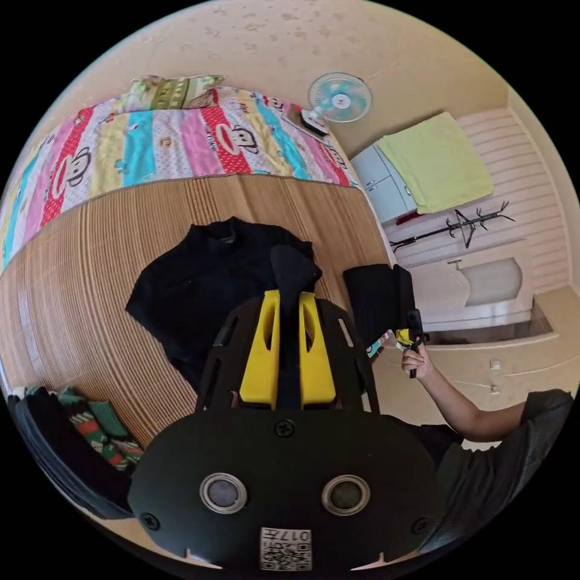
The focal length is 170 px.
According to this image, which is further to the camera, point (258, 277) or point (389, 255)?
point (389, 255)

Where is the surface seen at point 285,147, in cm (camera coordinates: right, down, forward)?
(-4.5, -76.7, 68.2)

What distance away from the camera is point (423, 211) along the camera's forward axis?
4.695ft

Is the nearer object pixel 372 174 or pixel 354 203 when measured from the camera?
pixel 354 203

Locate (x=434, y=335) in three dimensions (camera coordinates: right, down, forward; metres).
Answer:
(2.318, 0.662, 2.193)

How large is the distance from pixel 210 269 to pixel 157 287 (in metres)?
0.152

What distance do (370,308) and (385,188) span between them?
1.780m

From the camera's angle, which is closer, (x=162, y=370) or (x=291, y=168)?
(x=162, y=370)

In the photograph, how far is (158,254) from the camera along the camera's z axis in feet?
1.174

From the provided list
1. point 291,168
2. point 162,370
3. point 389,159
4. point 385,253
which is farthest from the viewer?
point 389,159

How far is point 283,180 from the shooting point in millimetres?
632

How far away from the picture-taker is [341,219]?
2.625 ft

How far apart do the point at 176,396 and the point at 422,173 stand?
2.536m

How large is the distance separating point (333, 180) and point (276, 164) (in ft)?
1.234

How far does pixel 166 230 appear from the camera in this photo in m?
0.372

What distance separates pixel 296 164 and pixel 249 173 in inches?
11.97

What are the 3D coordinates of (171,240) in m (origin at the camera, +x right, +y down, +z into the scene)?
(-0.338, -0.149, 0.381)

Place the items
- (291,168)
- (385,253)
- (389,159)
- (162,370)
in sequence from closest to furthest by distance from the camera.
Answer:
(162,370) → (291,168) → (385,253) → (389,159)

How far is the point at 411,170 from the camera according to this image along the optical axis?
130.9 cm

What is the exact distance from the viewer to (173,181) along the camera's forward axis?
383 mm

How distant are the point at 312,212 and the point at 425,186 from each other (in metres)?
1.712

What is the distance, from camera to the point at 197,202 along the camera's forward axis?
0.433 meters

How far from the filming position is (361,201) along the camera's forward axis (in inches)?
37.66
